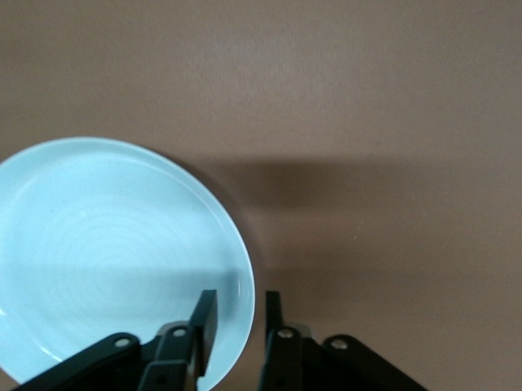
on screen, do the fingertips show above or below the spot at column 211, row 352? above
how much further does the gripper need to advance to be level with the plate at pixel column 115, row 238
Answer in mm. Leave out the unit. 35
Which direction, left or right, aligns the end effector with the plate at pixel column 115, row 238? left
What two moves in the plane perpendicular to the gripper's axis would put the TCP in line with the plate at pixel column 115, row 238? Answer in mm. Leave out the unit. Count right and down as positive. -80, -30
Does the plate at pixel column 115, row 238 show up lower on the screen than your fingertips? no
